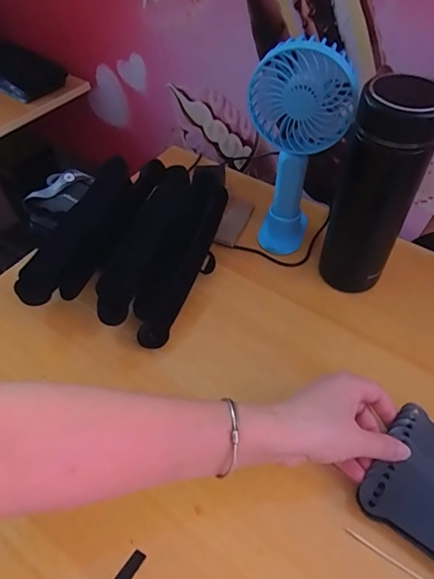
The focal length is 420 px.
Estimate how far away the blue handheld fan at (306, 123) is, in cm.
44.2
